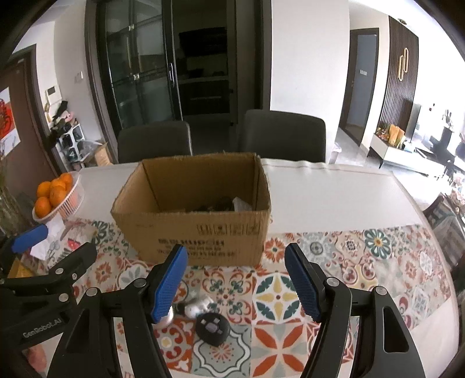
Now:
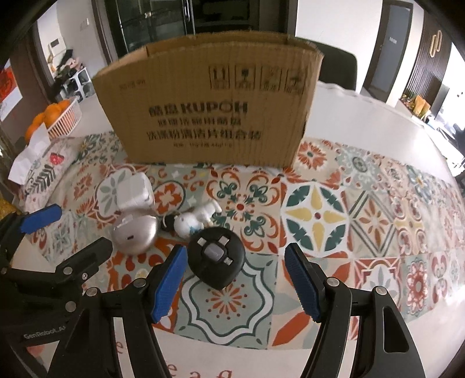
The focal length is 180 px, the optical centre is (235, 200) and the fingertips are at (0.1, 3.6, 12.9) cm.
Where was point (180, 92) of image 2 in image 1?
[179, 234]
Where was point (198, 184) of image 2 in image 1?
[196, 281]
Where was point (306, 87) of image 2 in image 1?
[260, 230]
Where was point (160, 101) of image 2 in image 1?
[166, 237]
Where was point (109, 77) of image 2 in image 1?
[127, 218]
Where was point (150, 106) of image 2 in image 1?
[159, 238]
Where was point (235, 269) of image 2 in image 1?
[225, 334]
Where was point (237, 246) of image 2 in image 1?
[225, 323]
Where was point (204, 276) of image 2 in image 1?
[206, 340]
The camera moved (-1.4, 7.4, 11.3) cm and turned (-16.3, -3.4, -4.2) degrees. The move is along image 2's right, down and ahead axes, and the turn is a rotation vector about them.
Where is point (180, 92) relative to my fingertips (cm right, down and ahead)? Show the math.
Match in image 1: (179, 234)
Lens distortion: too large to triangulate
Depth by eye: about 13.9 cm
Right of the camera: about -5.0 cm
Down from the camera: about -10.0 cm
From the fingertips = (right, down, depth) - fingertips = (-5.0, -10.0, 13.9) - (0.1, 3.6, 12.9) = (-5.1, -13.6, 1.0) cm
If I closed now, would that point be between the fingertips? no
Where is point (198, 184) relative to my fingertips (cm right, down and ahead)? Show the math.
Match in image 1: (196, 281)
Lens distortion: too large to triangulate
Depth by eye: about 22.1 cm
Right of the camera: about -4.7 cm
Down from the camera: about -2.0 cm
From the fingertips = (right, down, depth) - fingertips = (-4.7, -2.0, 22.1) - (0.1, 3.6, 12.9) = (-4.8, -5.6, 9.2) cm
If I closed now, would that point be between the fingertips? no
